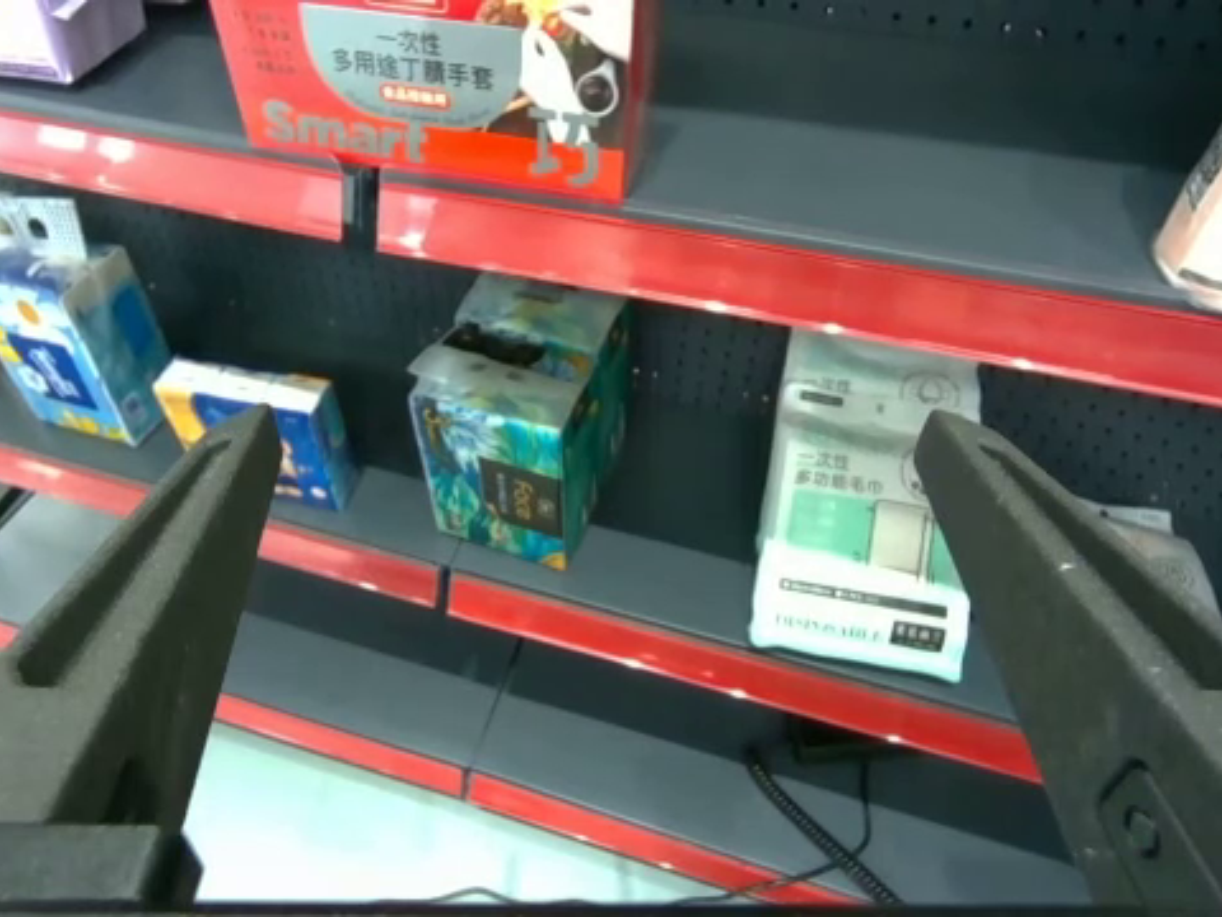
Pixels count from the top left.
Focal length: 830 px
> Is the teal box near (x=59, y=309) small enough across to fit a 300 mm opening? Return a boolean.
True
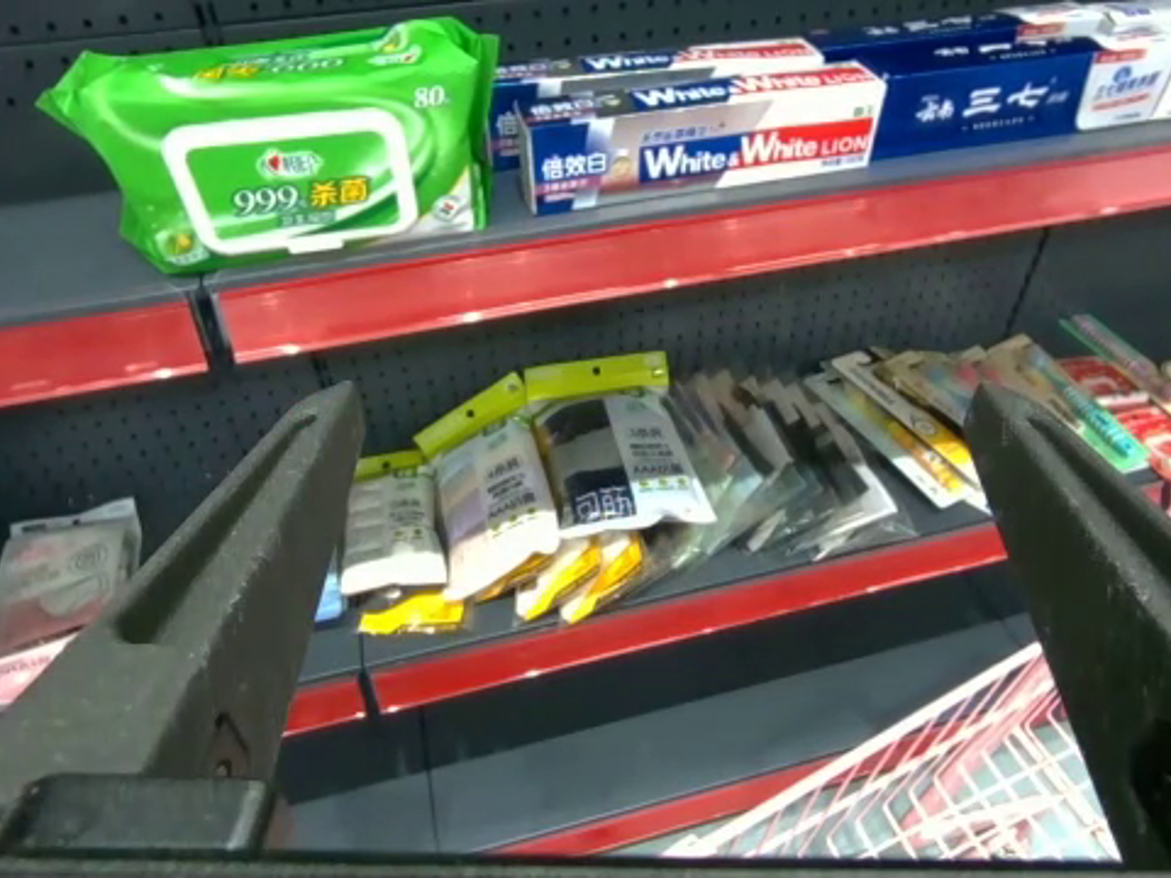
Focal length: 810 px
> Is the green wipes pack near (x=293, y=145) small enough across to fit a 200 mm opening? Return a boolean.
True
